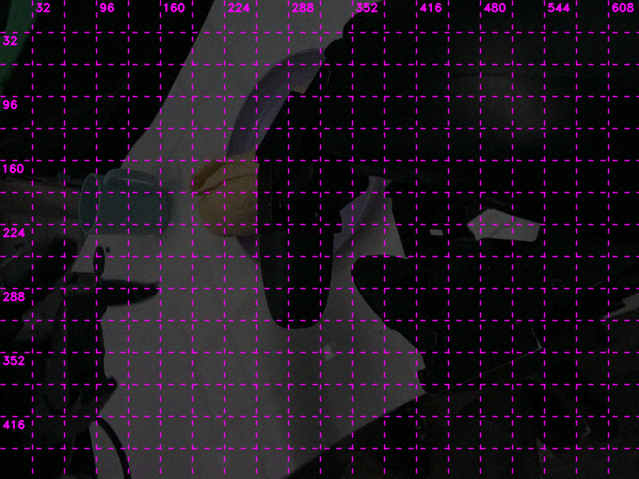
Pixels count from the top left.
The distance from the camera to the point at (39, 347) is 21.5 cm.
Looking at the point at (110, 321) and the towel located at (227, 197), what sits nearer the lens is the towel located at (227, 197).
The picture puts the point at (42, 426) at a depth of 21.0 cm.
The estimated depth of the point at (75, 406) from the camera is 20.3 cm.
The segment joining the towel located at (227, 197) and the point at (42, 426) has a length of 21.6 cm.
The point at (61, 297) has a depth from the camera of 21.6 cm.
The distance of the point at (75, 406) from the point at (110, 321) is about 48.1 cm.
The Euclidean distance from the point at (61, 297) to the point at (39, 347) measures 3.0 cm.
